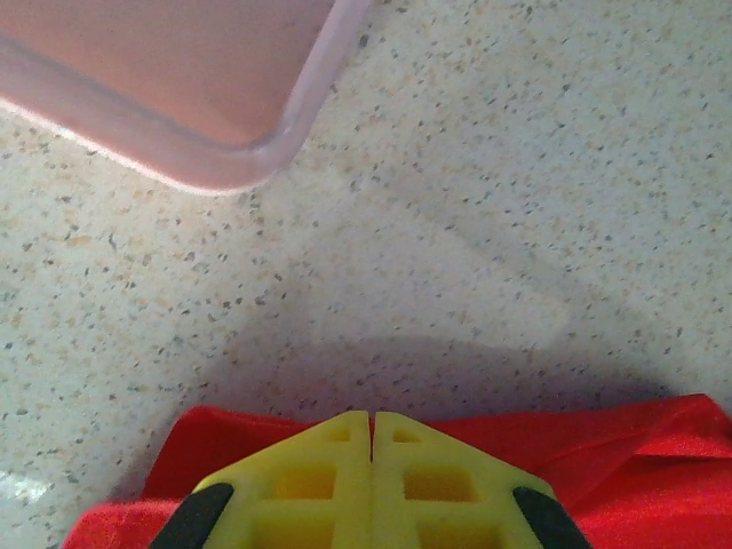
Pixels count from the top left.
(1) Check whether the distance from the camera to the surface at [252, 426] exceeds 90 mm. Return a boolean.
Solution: true
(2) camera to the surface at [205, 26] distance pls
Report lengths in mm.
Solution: 159 mm
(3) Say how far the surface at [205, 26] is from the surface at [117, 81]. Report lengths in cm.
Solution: 3.7 cm
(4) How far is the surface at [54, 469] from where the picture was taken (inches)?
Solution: 6.2 in
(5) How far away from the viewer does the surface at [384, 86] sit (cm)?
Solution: 17.8 cm
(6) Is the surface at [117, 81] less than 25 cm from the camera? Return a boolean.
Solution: true
